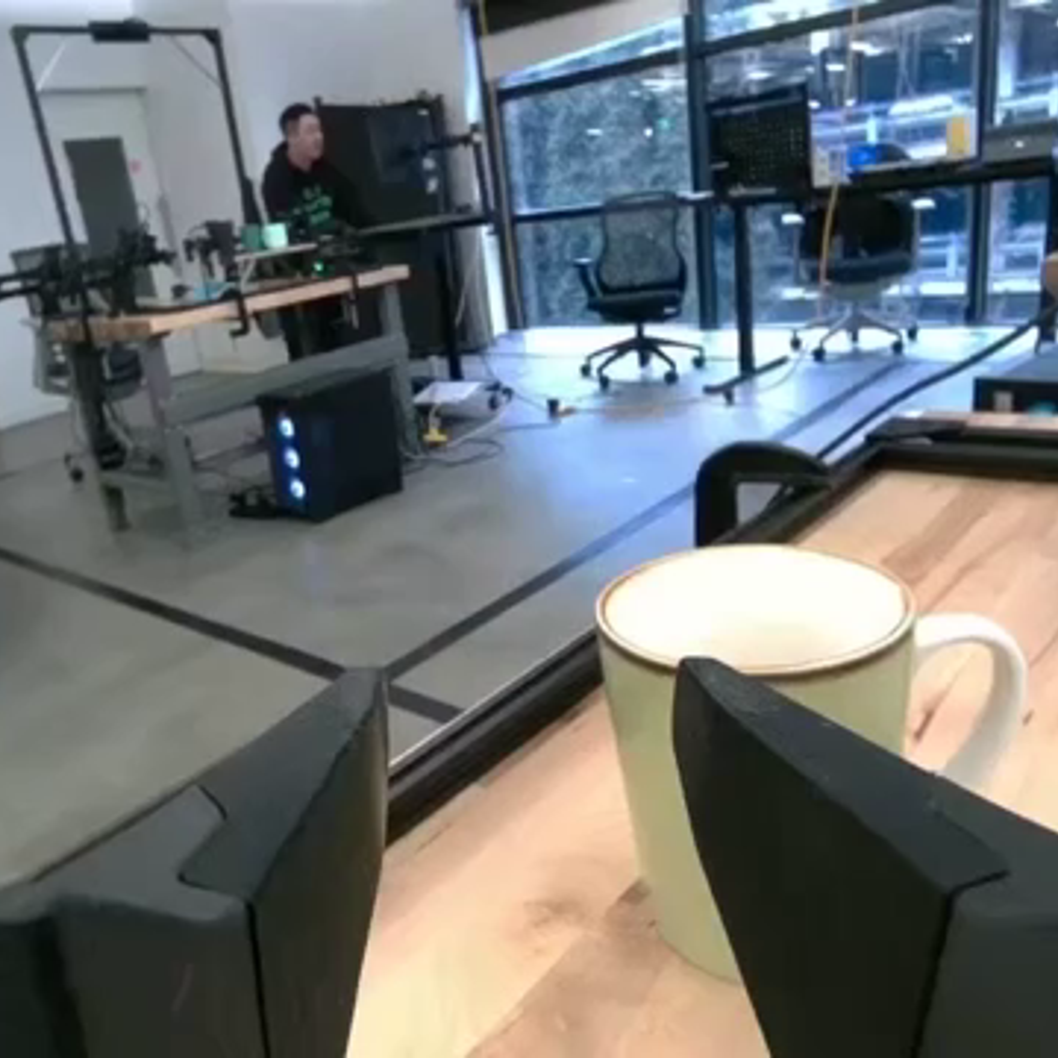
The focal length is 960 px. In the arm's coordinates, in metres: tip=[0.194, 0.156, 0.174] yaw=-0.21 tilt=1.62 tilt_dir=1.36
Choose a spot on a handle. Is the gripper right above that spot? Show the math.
Handle: pixel (974, 627)
Where the gripper would land: below the picture
Gap right in the picture ≈ 0.151 m
Gap up in the picture ≈ 0.181 m
Picture right, in the arm's axes = (cos(yaw), sin(yaw)) = (cos(-0.21), sin(-0.21)) = (0.978, -0.208)
Picture up, in the arm's axes = (-sin(yaw), cos(yaw)) = (0.208, 0.978)
Move = gap right · picture right + gap up · picture up = 0.151 · (0.978, -0.208) + 0.181 · (0.208, 0.978) = (0.185, 0.146) m
Goal = tip + move = (0.194, 0.156) + (0.185, 0.146) = (0.379, 0.302) m
Distance to move = √(0.185² + 0.146²) = 0.236 m
Lined up (within 0.02 m)? 0.236 ≥ 0.02, so no
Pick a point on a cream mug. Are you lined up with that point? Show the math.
Cream mug: pixel (797, 615)
Where the gripper would land: below the picture
Gap right in the picture ≈ 0.089 m
Gap up in the picture ≈ 0.164 m
Picture right, in the arm's axes = (cos(yaw), sin(yaw)) = (cos(-0.21), sin(-0.21)) = (0.978, -0.208)
Picture up, in the arm's axes = (-sin(yaw), cos(yaw)) = (0.208, 0.978)
Move = gap right · picture right + gap up · picture up = 0.089 · (0.978, -0.208) + 0.164 · (0.208, 0.978) = (0.121, 0.142) m
Goal = tip + move = (0.194, 0.156) + (0.121, 0.142) = (0.315, 0.298) m
Distance to move = √(0.121² + 0.142²) = 0.187 m
Lined up (within 0.02 m)? 0.187 ≥ 0.02, so no
